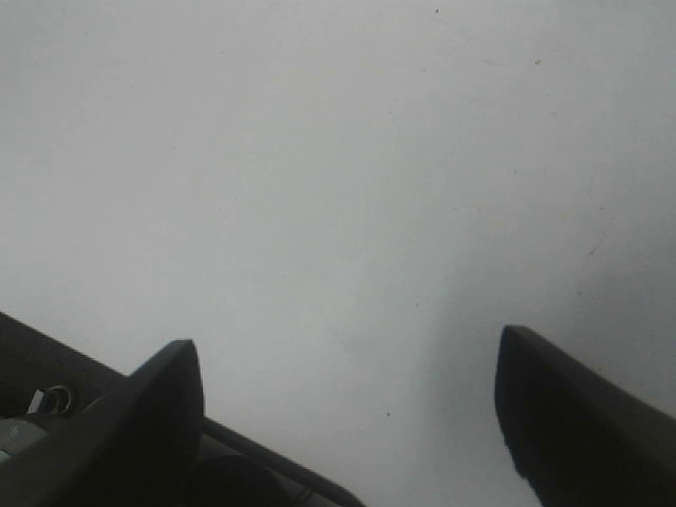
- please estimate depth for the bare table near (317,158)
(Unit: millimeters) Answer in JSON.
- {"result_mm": 306}
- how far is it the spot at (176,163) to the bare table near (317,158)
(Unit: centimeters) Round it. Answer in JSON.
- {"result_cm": 9}
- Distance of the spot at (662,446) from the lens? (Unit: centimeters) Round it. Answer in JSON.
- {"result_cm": 8}
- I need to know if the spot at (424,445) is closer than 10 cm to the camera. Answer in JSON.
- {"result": false}
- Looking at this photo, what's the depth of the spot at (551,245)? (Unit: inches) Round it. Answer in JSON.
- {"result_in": 11}
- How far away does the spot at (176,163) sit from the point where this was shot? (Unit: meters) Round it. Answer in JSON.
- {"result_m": 0.32}
